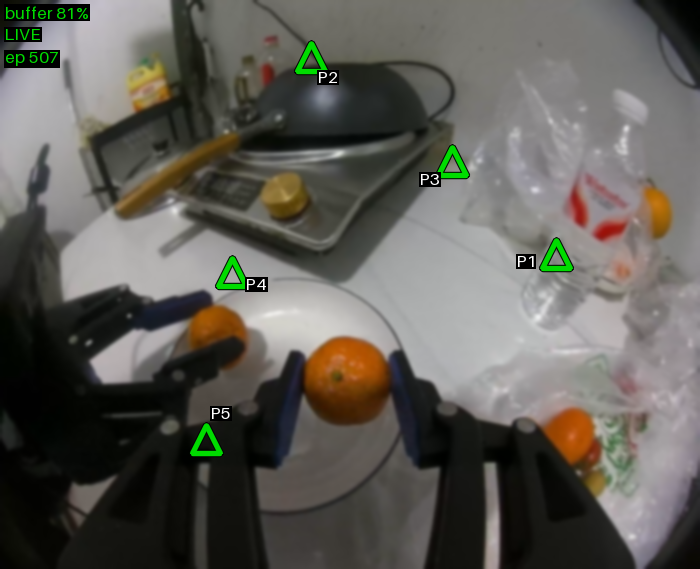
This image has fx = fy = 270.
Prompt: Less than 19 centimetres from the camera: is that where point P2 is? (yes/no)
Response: no

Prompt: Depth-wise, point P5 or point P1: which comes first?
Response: point P5

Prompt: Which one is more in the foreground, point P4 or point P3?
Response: point P4

